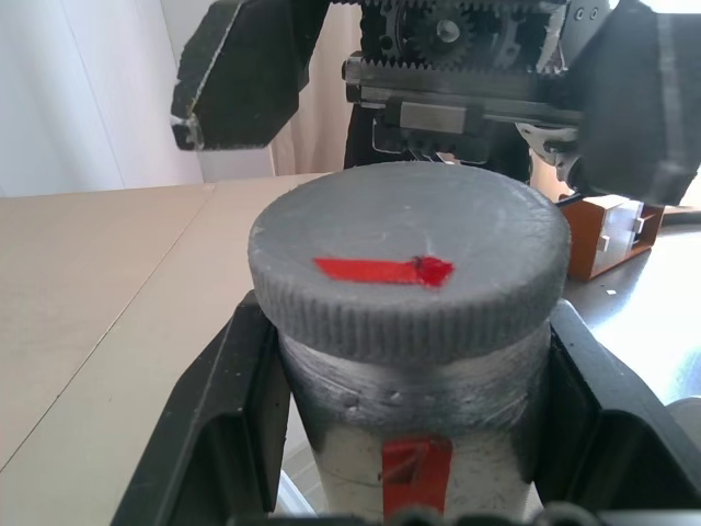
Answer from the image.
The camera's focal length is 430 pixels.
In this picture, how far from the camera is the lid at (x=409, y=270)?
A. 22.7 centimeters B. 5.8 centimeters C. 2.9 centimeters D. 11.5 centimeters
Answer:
B.
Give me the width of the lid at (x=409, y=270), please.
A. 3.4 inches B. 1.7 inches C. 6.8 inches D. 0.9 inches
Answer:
B.
